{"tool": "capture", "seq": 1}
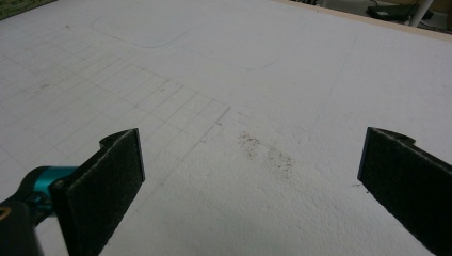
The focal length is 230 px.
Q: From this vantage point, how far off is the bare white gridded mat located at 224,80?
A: ~25cm.
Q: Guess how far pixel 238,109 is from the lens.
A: ~22cm.
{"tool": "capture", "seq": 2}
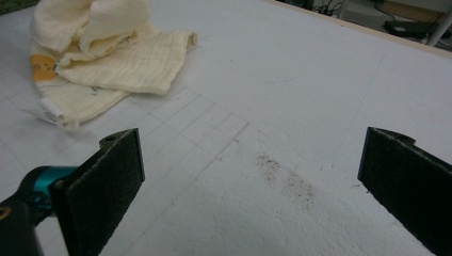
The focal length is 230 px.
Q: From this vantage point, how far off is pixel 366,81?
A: ~26cm.
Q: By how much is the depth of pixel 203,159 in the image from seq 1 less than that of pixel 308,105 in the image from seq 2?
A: 5cm.
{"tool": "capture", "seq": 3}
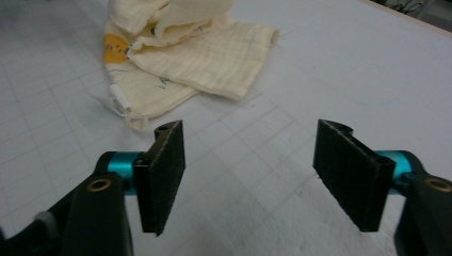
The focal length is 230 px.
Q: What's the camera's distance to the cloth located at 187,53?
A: ~23cm.
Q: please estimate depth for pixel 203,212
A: ~14cm.
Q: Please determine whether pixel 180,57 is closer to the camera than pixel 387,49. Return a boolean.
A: True
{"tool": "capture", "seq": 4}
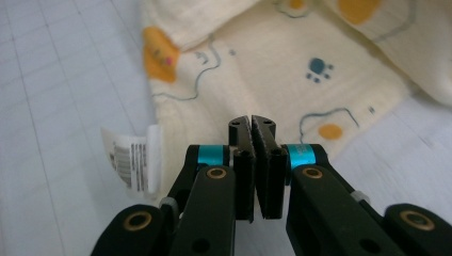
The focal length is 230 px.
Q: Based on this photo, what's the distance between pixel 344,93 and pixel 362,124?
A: ~2cm.
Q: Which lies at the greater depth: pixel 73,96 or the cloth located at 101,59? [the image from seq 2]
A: The cloth located at 101,59.
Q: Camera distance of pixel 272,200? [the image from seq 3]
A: ~15cm.
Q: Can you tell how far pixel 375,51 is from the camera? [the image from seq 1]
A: ~28cm.
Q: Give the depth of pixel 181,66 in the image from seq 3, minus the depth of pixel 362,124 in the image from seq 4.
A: 10cm.
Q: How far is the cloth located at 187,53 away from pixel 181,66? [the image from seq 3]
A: ~2cm.
